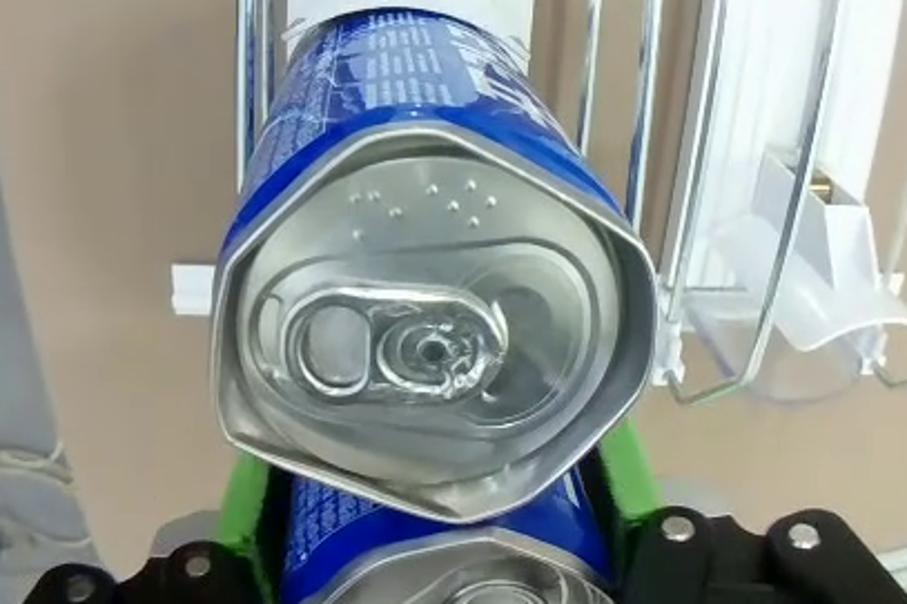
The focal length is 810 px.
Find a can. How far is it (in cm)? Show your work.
Position in the image: (433, 290)
Edges: (242, 199), (654, 343)
Span in the image = √((654 - 242)² + (343 - 199)²) = 436 px
Actual span ≈ 5.0 cm
Distance = focal length · actual span / span in the image = 810 · 5.0 / 436 = 9.3 cm
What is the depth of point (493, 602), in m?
0.105
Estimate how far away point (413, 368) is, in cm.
9.0
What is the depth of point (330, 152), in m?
0.082
